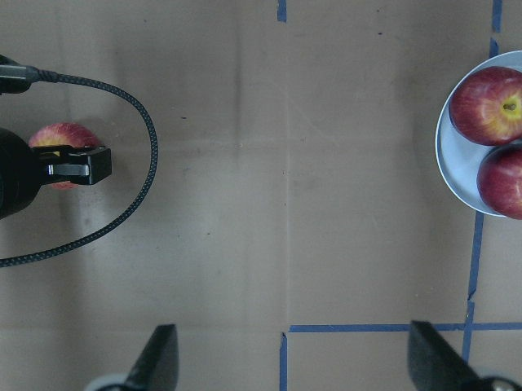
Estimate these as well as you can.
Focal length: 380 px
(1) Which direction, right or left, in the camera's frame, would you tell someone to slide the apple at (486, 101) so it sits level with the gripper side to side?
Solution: left
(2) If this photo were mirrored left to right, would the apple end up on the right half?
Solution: no
